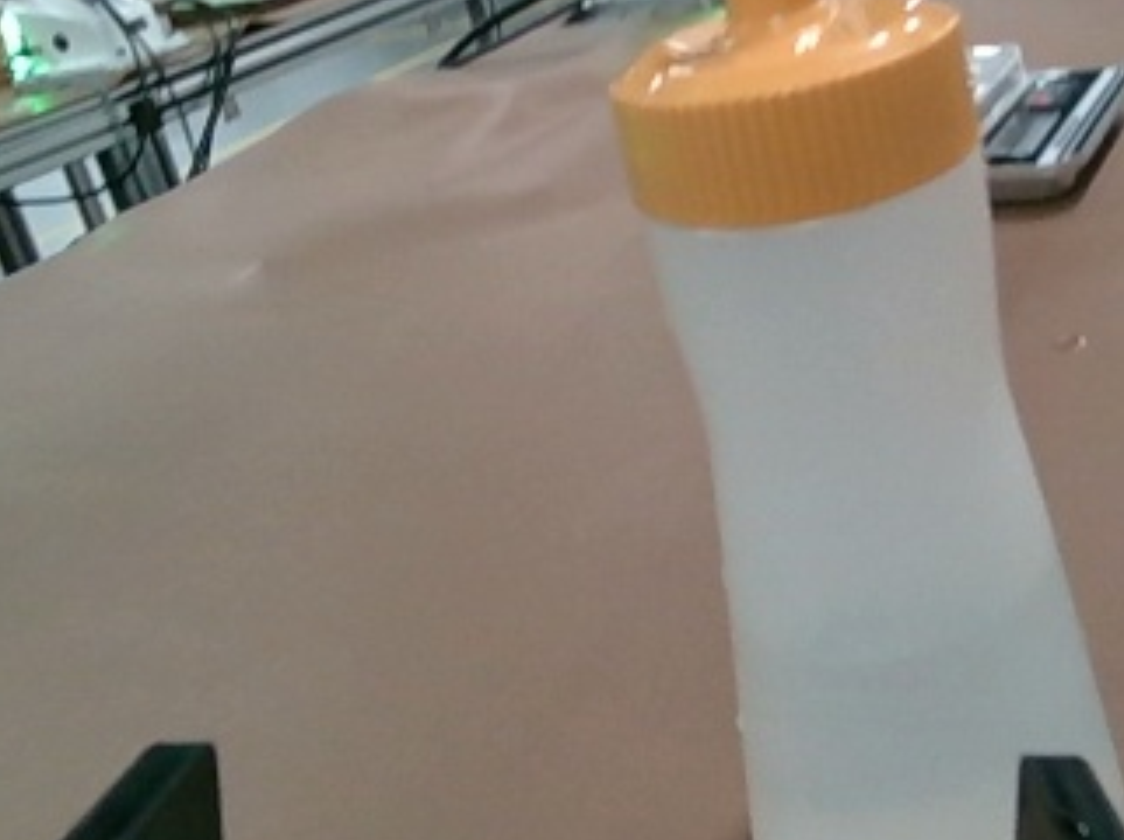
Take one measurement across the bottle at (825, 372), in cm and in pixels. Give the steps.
Real span ≈ 4.6 cm
Opposite edges: (700, 396), (999, 340)
Apparent span = √((999 - 700)² + (396 - 340)²) = 304 px
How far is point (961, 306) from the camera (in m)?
0.195
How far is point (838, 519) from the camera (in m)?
0.205
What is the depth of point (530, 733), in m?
0.314
